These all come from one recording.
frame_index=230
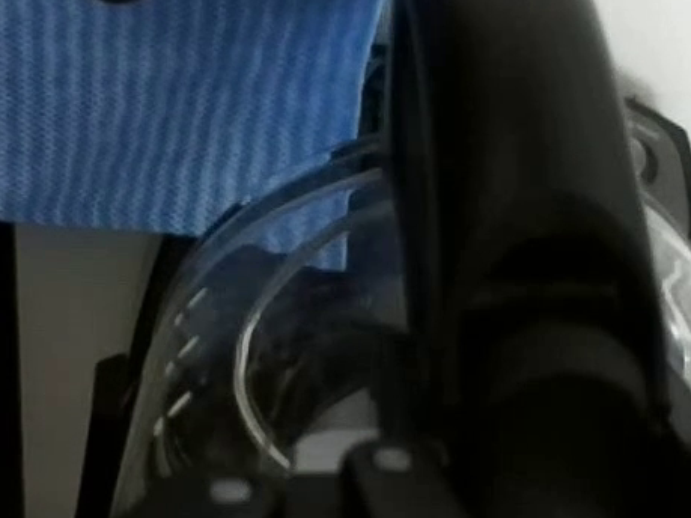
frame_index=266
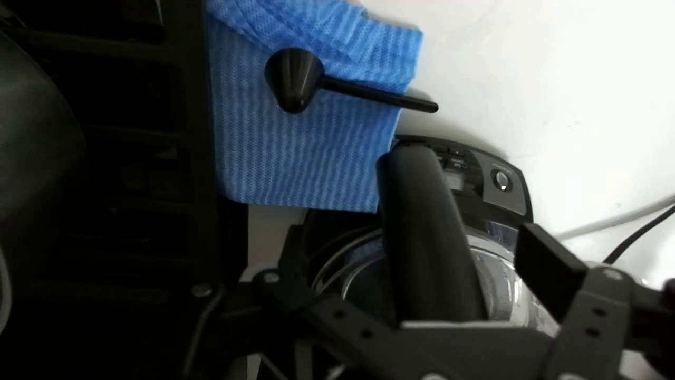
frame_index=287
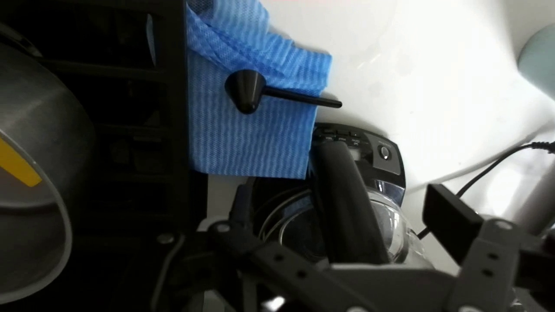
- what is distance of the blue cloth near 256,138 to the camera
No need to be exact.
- 30 centimeters.
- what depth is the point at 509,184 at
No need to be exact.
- Depth: 39 centimeters.
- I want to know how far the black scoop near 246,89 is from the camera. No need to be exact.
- Roughly 26 centimeters from the viewpoint.
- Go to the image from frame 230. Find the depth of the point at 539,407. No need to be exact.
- Somewhere near 14 centimeters.
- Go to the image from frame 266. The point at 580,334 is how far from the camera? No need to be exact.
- The point at 580,334 sits about 8 centimeters away.
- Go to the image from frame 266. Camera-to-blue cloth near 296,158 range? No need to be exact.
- Somewhere near 26 centimeters.
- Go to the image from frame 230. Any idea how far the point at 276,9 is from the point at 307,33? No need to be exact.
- Roughly 1 centimeter.
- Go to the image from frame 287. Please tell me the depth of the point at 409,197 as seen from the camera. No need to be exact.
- Depth: 39 centimeters.
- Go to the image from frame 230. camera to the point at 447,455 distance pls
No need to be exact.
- I'd estimate 15 centimeters.
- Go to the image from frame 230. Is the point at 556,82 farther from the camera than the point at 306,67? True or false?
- False.
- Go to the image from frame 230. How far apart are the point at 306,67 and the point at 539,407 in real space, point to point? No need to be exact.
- 17 centimeters or so.
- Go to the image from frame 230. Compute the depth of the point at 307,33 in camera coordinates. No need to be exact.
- Close to 29 centimeters.
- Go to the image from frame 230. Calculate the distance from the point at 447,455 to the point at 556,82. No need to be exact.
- Estimated: 6 centimeters.
